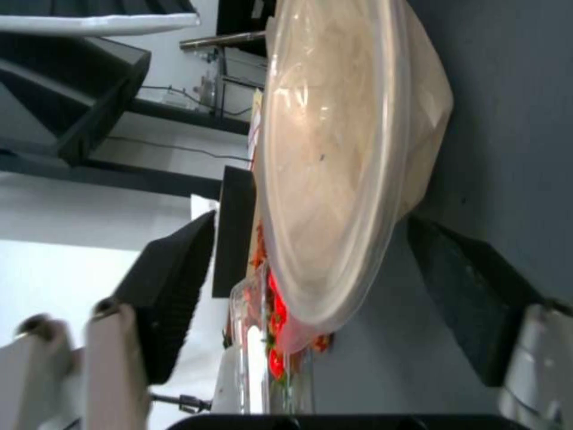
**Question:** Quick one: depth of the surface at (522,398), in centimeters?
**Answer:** About 7.3 centimeters.

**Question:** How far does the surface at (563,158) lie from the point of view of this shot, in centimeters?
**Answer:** 9.7 centimeters or so.

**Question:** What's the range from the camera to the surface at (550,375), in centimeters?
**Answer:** 6.9 centimeters from the camera.

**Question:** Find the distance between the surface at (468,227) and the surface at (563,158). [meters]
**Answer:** approx 0.040 meters

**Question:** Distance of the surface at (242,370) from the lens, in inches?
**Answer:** Roughly 17.1 inches.

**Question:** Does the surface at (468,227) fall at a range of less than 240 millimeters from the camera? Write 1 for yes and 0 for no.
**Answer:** 1

